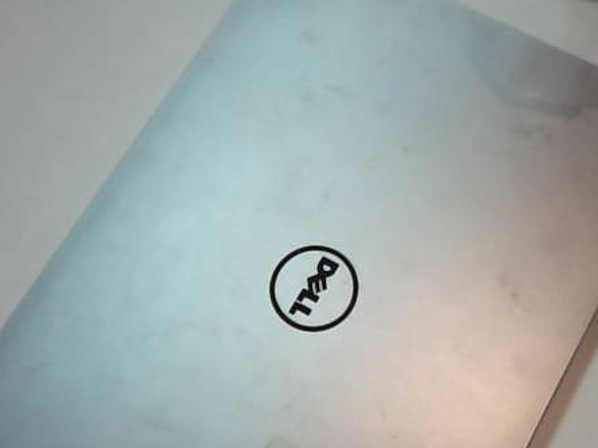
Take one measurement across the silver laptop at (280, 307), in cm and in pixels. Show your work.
Actual size ≈ 22.4 cm
Opposite edges: (89, 209), (530, 435)
Size in the image = √((530 - 89)² + (435 - 209)²) = 496 px
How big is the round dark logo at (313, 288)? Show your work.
Actual size ≈ 3.9 cm
Opposite edges: (270, 288), (357, 288)
Size in the image = 357 - 270 = 87 px
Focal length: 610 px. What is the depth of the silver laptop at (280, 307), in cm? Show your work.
Distance from the camera = focal length · actual size / size in the image = 610 · 22.4 / 496 = 27.5 cm
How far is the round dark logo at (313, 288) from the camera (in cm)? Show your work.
Distance from the camera = focal length · actual size / size in the image = 610 · 3.9 / 87 = 27.3 cm
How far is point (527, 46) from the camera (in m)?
0.298
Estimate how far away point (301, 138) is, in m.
0.291
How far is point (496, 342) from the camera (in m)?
0.265
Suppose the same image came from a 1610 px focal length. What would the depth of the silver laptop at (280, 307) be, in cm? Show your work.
Distance from the camera = focal length · actual size / size in the image = 1610 · 22.4 / 496 = 72.7 cm
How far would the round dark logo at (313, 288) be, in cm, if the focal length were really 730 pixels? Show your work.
Distance from the camera = focal length · actual size / size in the image = 730 · 3.9 / 87 = 32.7 cm
